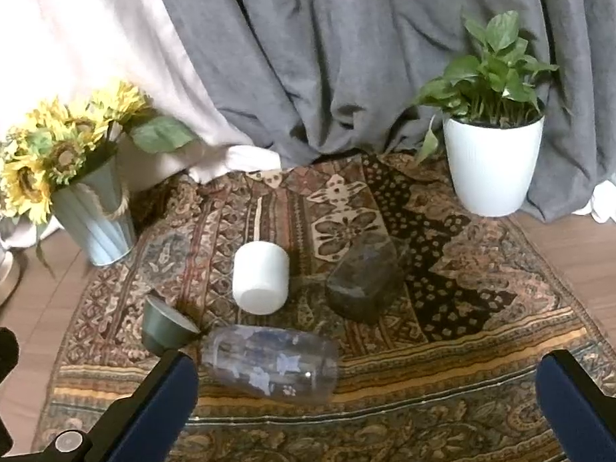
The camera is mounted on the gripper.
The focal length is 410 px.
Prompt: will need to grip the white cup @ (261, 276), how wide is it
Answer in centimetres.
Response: The white cup @ (261, 276): about 6.6 cm.

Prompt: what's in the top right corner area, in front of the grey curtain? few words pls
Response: a leafy green potted plant

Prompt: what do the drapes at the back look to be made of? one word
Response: fabric

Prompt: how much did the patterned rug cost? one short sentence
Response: Can't tell the rug's price from a photo.

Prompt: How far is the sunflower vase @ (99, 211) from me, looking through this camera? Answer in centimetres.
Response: Around 51.4 cm.

